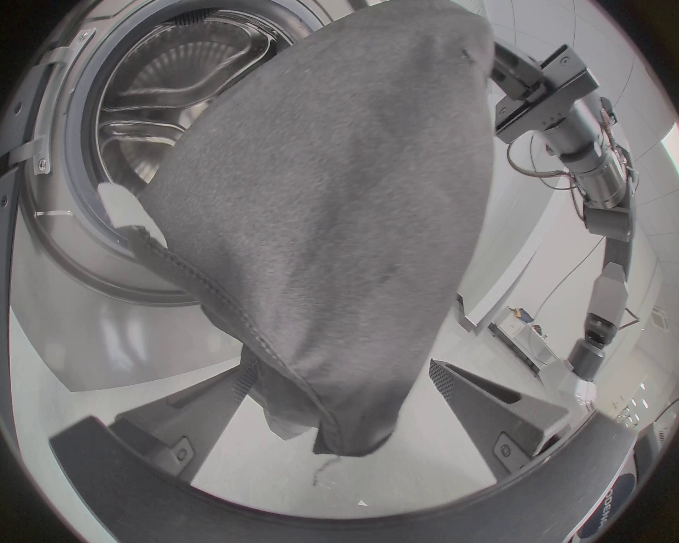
- I'd like to know which is nearer the camera: point column 508, row 278 or point column 211, row 354.
= point column 211, row 354
- How far away does point column 507, row 279 sit from the point where this was shot (m)? Roughly is fine.
= 1.3
- Is it point column 249, row 427 or point column 499, row 188 that's farther from the camera?
= point column 499, row 188
